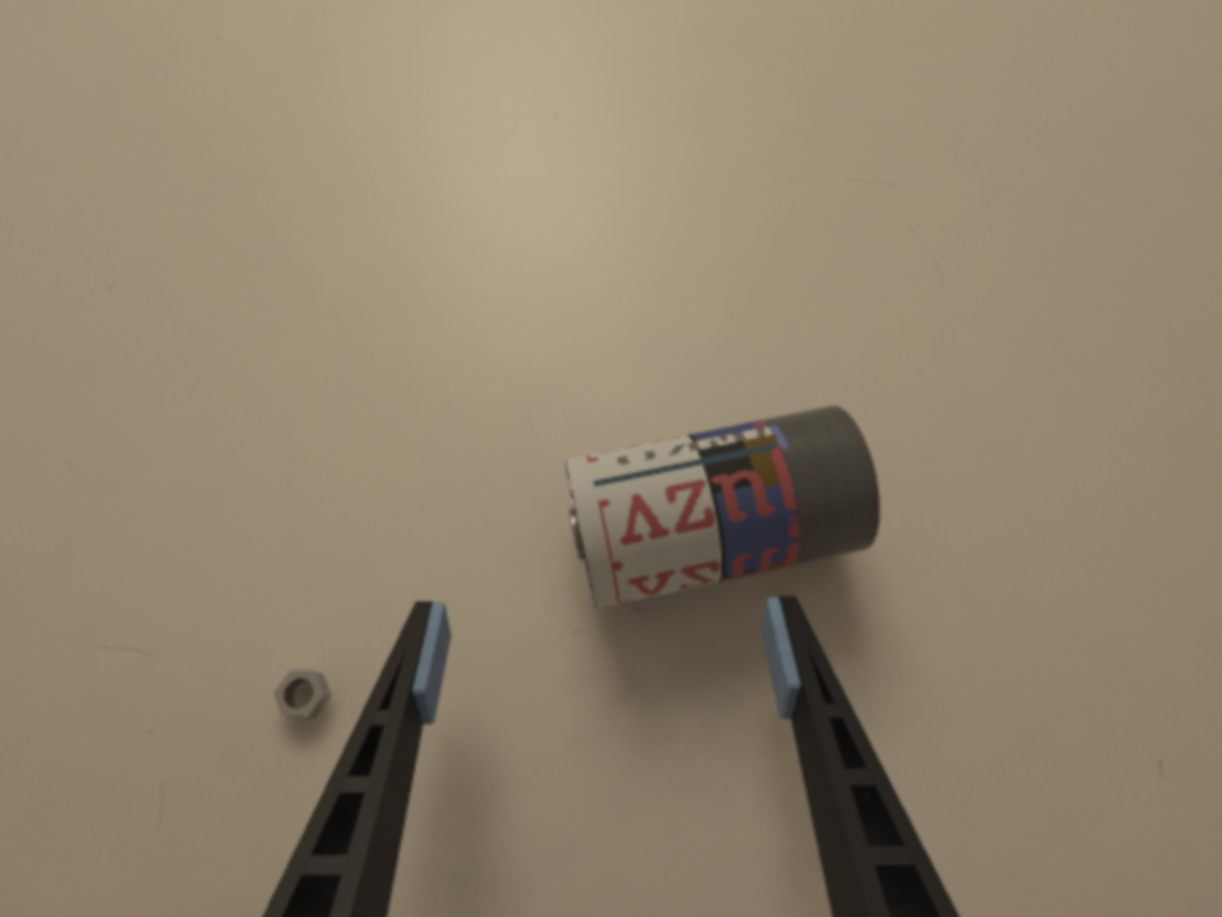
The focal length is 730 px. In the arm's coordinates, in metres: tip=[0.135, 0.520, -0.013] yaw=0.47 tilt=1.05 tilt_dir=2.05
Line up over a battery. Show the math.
Battery: at (722, 504)
Going straight down, the gripper lands at: (608, 632)
Offset right in the image ≈ 0.023 m
Offset up in the image ≈ 0.020 m
Image right, in the arm's axes = (cos(yaw), sin(yaw)) = (cos(0.47), sin(0.47)) = (0.892, 0.453)
Image up, in the arm's axes = (-sin(yaw), cos(yaw)) = (-0.453, 0.892)
Move = offset right * image right + offset up * image up = 0.023 * (0.892, 0.453) + 0.020 * (-0.453, 0.892) = (0.011, 0.028) m
Goal = tip + move = (0.135, 0.520) + (0.011, 0.028) = (0.146, 0.548) m
Distance to move = sqrt(0.011^2 + 0.028^2) = 0.030 m
Lined up to begin with (within 0.02 m)? 0.030 >= 0.02, so no
